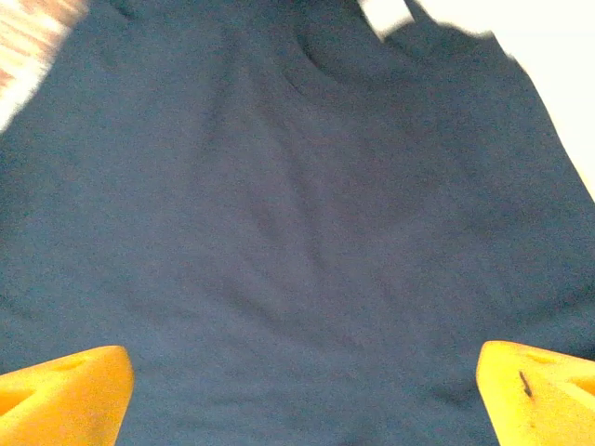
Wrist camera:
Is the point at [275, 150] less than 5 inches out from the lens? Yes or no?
No.

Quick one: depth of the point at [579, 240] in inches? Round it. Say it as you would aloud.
Eight inches.

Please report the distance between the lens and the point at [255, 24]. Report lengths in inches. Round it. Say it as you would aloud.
Twelve inches.

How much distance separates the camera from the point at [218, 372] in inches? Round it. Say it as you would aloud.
Twelve inches.

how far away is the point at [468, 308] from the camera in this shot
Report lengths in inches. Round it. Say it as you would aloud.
Nine inches.

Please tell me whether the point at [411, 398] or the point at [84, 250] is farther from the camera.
The point at [84, 250].

